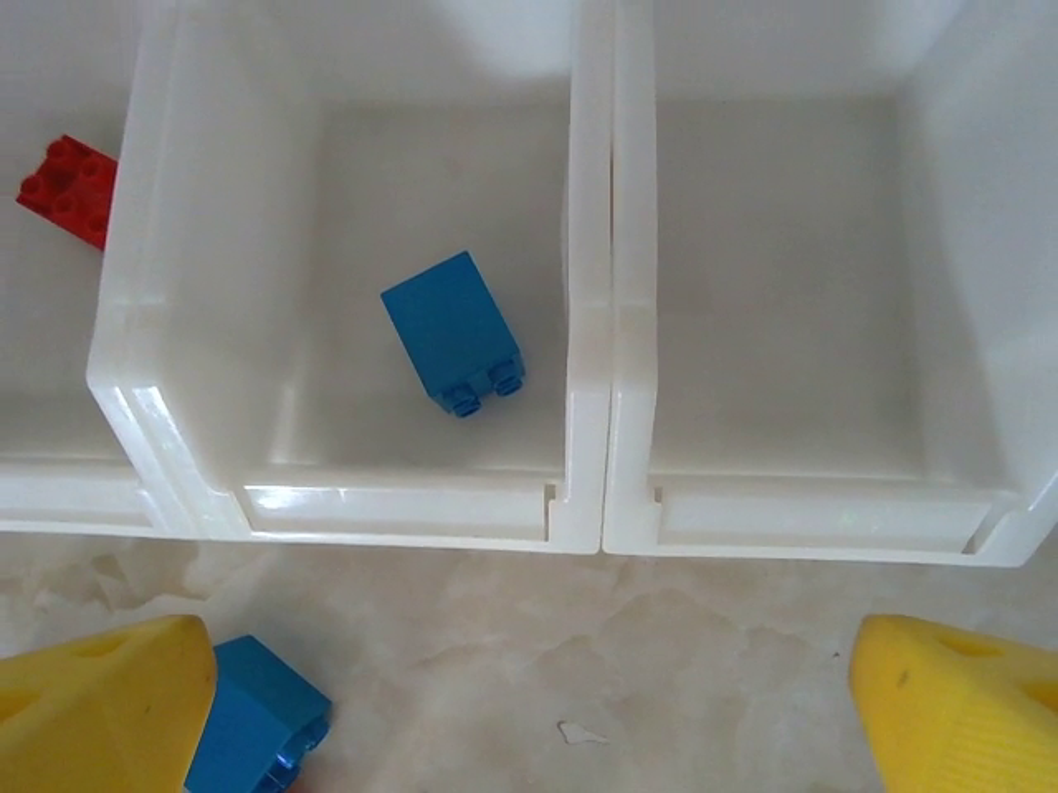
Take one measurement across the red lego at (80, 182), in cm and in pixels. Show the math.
Real size ≈ 3.0 cm
Opposite edges: (58, 224), (97, 153)
Apparent size = √((97 - 58)² + (224 - 153)²) = 81 px
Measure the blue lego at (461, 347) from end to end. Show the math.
Real size ≈ 4.4 cm
Opposite edges: (424, 273), (485, 396)
Apparent size = √((485 - 424)² + (396 - 273)²) = 137 px
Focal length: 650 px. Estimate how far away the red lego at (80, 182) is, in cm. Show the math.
Depth = focal length × real size / apparent size = 650 × 3.0 / 81 = 24.1 cm
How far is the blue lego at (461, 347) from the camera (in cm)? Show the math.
Depth = focal length × real size / apparent size = 650 × 4.4 / 137 = 20.9 cm
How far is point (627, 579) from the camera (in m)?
0.220
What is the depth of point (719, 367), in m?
0.229
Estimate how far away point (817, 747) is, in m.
0.206
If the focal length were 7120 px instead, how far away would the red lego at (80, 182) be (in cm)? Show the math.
Depth = focal length × real size / apparent size = 7120 × 3.0 / 81 = 263.7 cm
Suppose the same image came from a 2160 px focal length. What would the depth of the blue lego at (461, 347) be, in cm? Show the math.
Depth = focal length × real size / apparent size = 2160 × 4.4 / 137 = 69.4 cm
